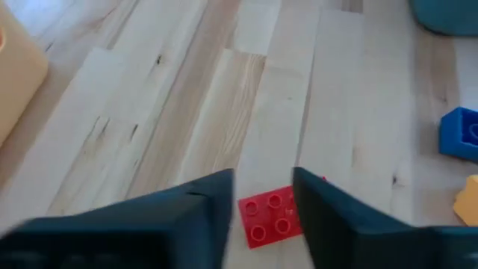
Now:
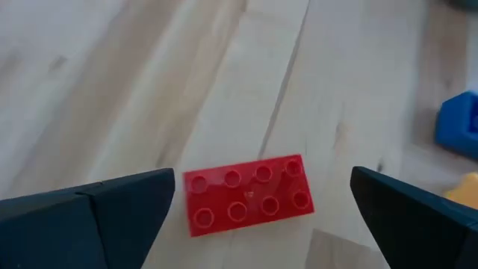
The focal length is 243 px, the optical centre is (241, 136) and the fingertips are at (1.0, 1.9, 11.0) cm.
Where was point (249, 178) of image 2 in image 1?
[287, 199]
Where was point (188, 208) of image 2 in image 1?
[245, 227]
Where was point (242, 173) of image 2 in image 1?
[282, 196]
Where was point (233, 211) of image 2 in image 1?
[279, 225]
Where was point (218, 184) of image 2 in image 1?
[265, 206]
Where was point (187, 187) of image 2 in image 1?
[242, 211]
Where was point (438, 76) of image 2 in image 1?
[434, 95]
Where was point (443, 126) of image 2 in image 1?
[444, 138]
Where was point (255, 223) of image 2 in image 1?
[297, 233]
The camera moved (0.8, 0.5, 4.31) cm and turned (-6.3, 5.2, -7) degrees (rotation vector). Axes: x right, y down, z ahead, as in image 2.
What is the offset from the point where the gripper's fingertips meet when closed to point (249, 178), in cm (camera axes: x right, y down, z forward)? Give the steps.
Match in image 1: (287, 199)
Lens distortion: small
With the camera's turn undone = (287, 199) rotated by (6.3, -5.2, 7) degrees = (258, 174)
Shift in x = 258 - 249 = 9 px, too small to triangulate
Depth by eye ≈ 12.3 cm
Right of the camera = (x - centre x) × depth / focal length = (249 - 241) × 12.3 / 243 = 0.4 cm
Down from the camera = (y - centre y) × depth / focal length = (178 - 136) × 12.3 / 243 = 2.1 cm
Offset = (right, down, depth) - fingertips = (0.4, 2.1, 12.3) - (1.0, 1.9, 11.0) = (-0.6, 0.2, 1.3) cm
Is that point where the fingertips would close? maybe
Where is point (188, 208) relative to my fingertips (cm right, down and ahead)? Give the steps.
Match in image 1: (245, 227)
Lens distortion: small
With the camera's turn undone = (245, 227) rotated by (6.3, -5.2, 7) degrees = (214, 196)
Shift in x = 214 - 188 = 26 px
Pixels from centre = 214 - 241 = -27 px
Depth = (focal length × move right - pixels from centre × move ahead) / shift = (243 × 0.8 - (-27) × 4.31) / 26 = (194.4 - (-116.37)) / 26 = 310.77 / 26 = 12.0 cm
Right of the camera = (x - centre x) × depth / focal length = (188 - 241) × 12.0 / 243 = -2.6 cm
Down from the camera = (y - centre y) × depth / focal length = (208 - 136) × 12.0 / 243 = 3.6 cm
Offset = (right, down, depth) - fingertips = (-2.6, 3.6, 12.0) - (1.0, 1.9, 11.0) = (-3.6, 1.7, 1.0) cm
Is that point where the fingertips would close? no
